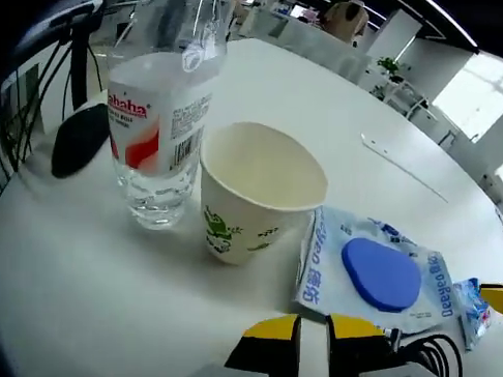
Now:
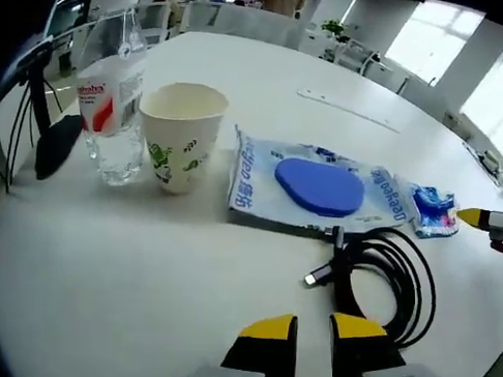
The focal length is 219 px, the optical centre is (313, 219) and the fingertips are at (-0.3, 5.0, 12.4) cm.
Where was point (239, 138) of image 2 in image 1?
[314, 211]
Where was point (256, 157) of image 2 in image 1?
[327, 234]
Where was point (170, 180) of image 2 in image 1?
[225, 252]
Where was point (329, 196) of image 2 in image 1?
[390, 288]
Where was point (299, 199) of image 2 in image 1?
[363, 290]
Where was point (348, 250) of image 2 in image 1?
[400, 352]
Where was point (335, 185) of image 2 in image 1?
[397, 275]
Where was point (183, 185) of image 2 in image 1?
[240, 259]
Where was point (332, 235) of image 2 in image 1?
[390, 338]
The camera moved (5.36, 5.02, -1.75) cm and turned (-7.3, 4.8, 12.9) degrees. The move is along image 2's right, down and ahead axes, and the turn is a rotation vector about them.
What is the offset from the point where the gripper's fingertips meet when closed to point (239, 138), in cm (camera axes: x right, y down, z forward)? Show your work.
In image 1: (314, 211)
Lens distortion: too large to triangulate
Estimated depth: about 20.2 cm
Right of the camera: about -7.5 cm
Down from the camera: about -8.2 cm
From the fingertips = (right, down, depth) - fingertips = (-7.5, -8.2, 20.2) - (-0.3, 5.0, 12.4) = (-7.2, -13.2, 7.8) cm
Between the fingers? no
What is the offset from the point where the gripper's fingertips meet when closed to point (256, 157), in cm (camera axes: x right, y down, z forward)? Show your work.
In image 1: (327, 234)
Lens distortion: small
Corrected for the turn = (327, 234) rotated by (7.3, -4.8, -12.9) degrees = (309, 205)
Parallax in x = 309 - 256 = 53 px
Pixels from centre = 309 - 313 = -4 px
Depth = (focal length * move right - pixels from centre * move ahead) / parallax = (219 * 5.36 - (-4) * (-1.75)) / 53 = (1173.84 - 7) / 53 = 1166.84 / 53 = 22.0 cm
Right of the camera: about -6.1 cm
Down from the camera: about -6.5 cm
From the fingertips = (right, down, depth) - fingertips = (-6.1, -6.5, 22.0) - (-0.3, 5.0, 12.4) = (-5.8, -11.5, 9.6) cm
Between the fingers? no
